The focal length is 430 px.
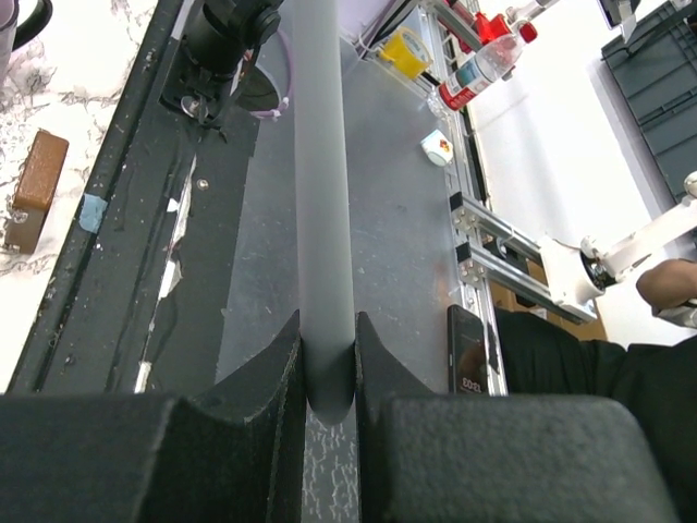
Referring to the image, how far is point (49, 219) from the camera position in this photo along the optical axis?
341 millimetres

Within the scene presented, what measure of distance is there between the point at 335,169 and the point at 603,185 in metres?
2.445

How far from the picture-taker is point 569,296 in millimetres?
825

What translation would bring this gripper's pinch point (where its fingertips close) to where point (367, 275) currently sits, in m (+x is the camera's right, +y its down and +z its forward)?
(0.027, -0.008, 0.411)

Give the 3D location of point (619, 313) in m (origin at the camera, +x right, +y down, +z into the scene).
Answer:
(1.226, 0.213, 1.942)

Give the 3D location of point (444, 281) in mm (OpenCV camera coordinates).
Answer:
(145, 23, 669)

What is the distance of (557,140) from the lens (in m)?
2.473

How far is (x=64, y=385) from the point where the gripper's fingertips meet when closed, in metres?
0.262

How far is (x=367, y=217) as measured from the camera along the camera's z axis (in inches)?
23.93

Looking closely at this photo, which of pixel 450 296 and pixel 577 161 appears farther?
pixel 577 161

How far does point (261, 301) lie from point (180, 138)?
0.195 meters

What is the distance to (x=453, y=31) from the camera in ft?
4.032

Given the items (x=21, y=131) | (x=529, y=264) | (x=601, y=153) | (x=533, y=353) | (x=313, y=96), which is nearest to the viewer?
(x=313, y=96)

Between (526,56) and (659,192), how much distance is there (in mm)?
1428

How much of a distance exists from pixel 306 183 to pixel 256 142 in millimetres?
436

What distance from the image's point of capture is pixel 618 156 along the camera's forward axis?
2.133m

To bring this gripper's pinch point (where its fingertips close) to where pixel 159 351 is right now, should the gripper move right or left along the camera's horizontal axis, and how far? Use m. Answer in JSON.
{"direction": "left", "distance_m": 0.154}

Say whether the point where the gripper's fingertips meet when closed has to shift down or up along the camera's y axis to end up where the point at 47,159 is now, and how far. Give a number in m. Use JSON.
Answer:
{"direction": "up", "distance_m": 0.090}

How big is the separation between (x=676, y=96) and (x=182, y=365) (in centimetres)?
245.2

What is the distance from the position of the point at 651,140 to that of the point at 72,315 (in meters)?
2.427

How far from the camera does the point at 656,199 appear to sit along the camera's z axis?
193.3 cm

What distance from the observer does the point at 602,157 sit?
7.217 ft

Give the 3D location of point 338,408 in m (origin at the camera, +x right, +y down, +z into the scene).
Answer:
(-0.004, 0.040, 0.120)

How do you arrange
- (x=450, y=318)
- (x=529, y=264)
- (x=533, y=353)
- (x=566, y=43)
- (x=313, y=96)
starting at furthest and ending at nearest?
(x=566, y=43)
(x=529, y=264)
(x=533, y=353)
(x=450, y=318)
(x=313, y=96)

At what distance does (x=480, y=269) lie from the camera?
0.733m

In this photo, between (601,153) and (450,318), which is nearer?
(450,318)

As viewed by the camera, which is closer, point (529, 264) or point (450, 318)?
point (450, 318)
